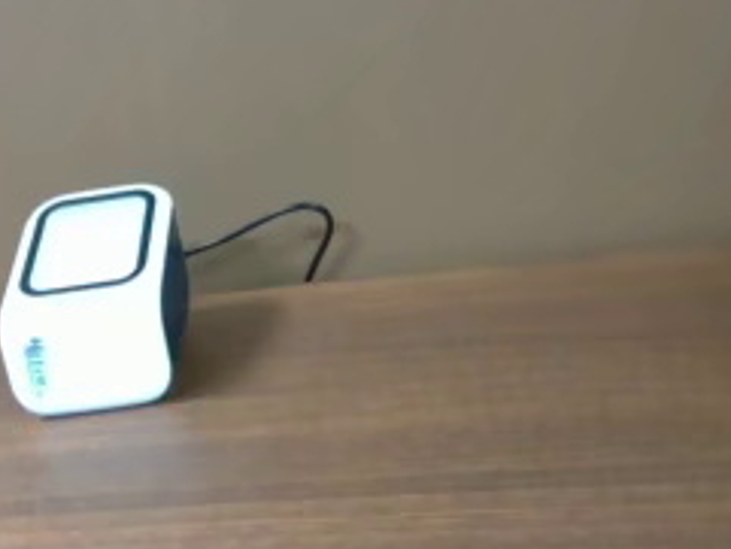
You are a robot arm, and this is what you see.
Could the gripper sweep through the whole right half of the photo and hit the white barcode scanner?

no

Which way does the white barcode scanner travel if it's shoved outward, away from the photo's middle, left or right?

left

